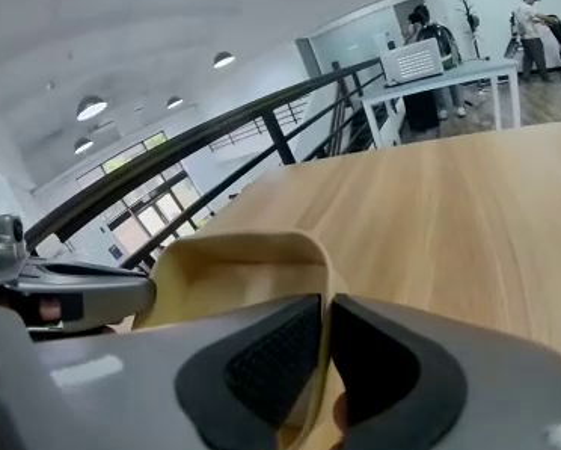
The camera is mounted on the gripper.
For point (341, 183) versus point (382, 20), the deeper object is point (382, 20).
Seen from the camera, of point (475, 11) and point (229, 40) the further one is point (229, 40).
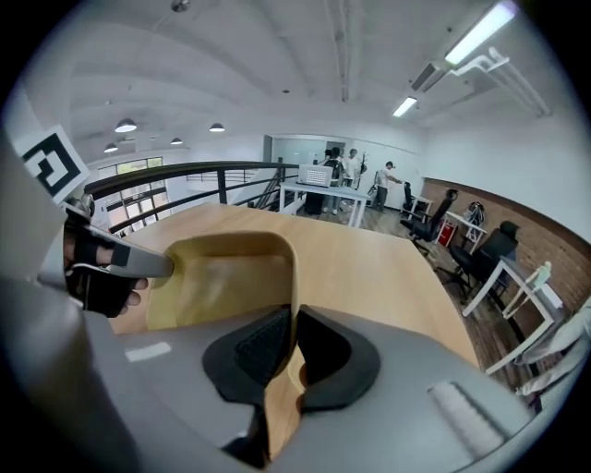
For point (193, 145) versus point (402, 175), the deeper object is point (193, 145).
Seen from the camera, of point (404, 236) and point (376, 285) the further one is point (404, 236).
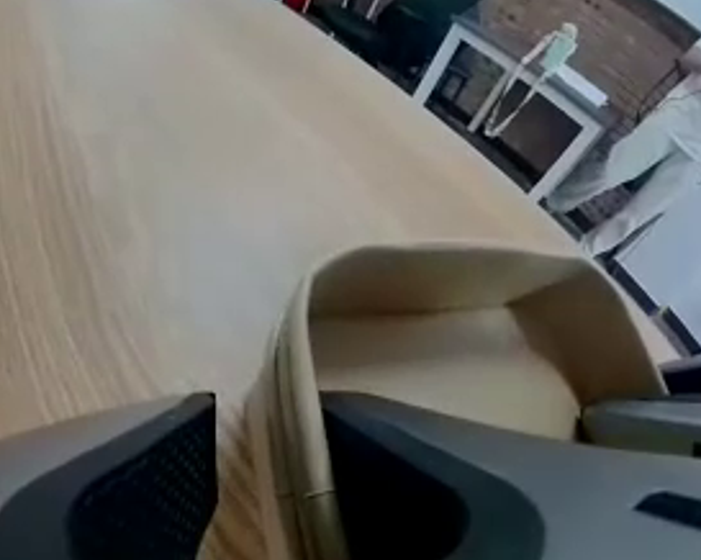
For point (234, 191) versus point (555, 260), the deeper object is point (234, 191).
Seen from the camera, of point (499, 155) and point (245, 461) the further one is point (499, 155).
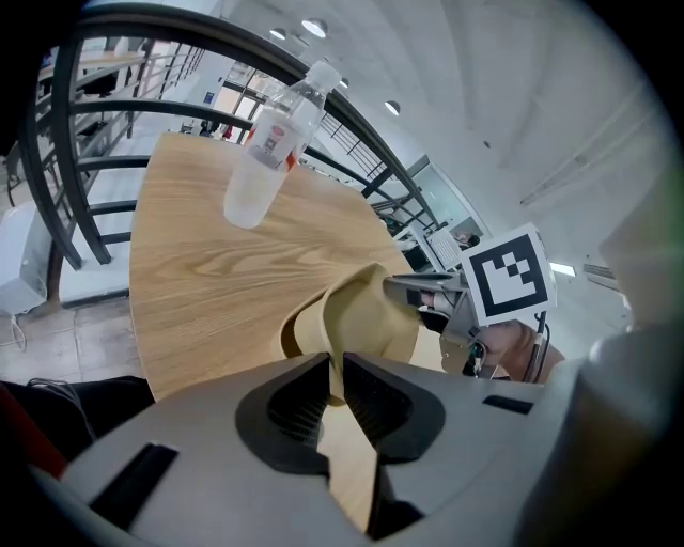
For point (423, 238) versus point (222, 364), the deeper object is point (423, 238).
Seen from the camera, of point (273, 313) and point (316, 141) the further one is point (316, 141).
